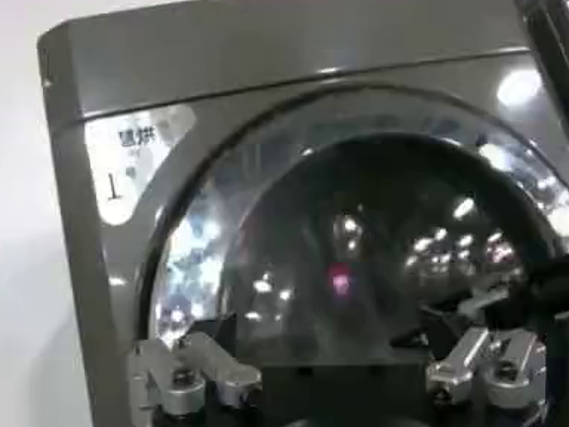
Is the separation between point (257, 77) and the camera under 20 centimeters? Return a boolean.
False
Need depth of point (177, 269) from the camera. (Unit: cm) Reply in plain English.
Around 48.8 centimeters.
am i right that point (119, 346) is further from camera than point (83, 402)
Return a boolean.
False
